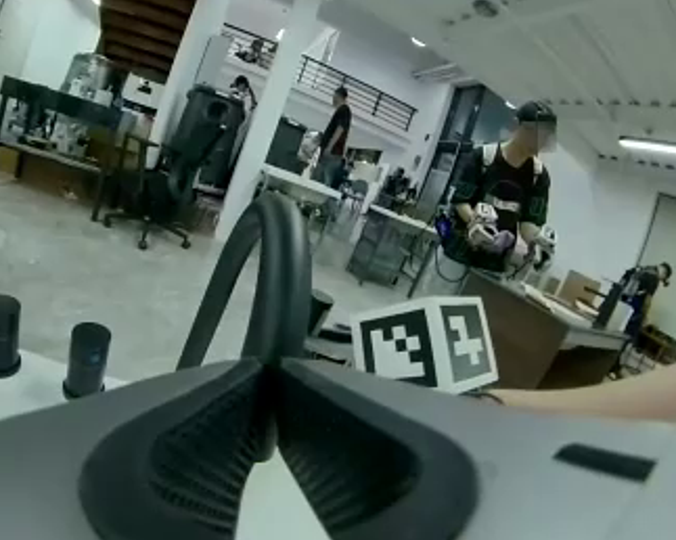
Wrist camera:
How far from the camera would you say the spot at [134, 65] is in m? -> 3.29
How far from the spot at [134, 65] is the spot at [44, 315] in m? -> 4.23
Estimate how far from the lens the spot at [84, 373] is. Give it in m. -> 0.27
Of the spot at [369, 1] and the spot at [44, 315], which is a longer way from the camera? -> spot at [369, 1]
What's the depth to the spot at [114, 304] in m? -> 1.29
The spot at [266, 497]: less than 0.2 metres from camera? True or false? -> false
